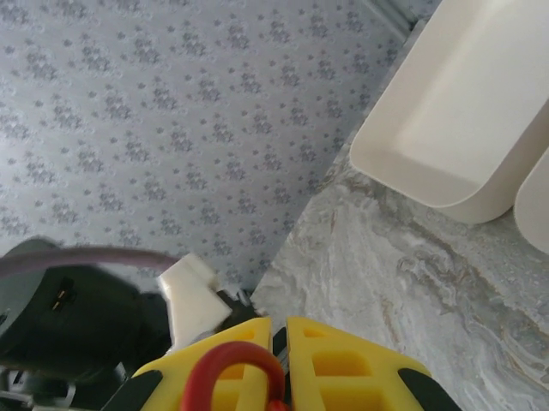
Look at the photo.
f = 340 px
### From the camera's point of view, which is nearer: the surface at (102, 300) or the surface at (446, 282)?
surface at (102, 300)

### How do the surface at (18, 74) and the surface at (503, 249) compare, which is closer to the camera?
surface at (503, 249)

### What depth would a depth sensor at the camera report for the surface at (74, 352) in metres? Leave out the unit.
0.151

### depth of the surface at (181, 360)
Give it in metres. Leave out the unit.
0.068

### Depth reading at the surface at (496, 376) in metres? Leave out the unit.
0.325

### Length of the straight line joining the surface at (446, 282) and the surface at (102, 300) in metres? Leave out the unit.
0.384

